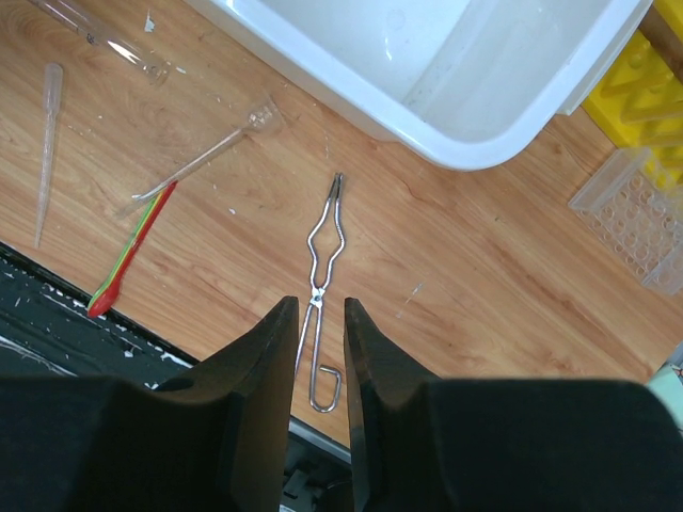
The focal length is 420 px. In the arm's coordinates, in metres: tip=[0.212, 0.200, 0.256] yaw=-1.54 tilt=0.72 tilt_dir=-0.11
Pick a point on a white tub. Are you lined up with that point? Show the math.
White tub: pixel (461, 80)
Spot straight below the gripper: (298, 233)
Gap right in the picture ≈ 0.138 m
Gap up in the picture ≈ 0.133 m
Picture right, in the arm's axes = (cos(yaw), sin(yaw)) = (cos(-1.54), sin(-1.54)) = (0.031, -1.000)
Picture up, in the arm's axes = (-sin(yaw), cos(yaw)) = (1.000, 0.031)
Move = gap right × picture right + gap up × picture up = 0.138 × (0.031, -1.000) + 0.133 × (1.000, 0.031) = (0.137, -0.134) m
Goal = tip + move = (0.212, 0.200) + (0.137, -0.134) = (0.349, 0.066) m
Distance to move = √(0.137² + (-0.134)²) = 0.192 m
Lined up (within 0.02 m)? 0.192 ≥ 0.02, so no
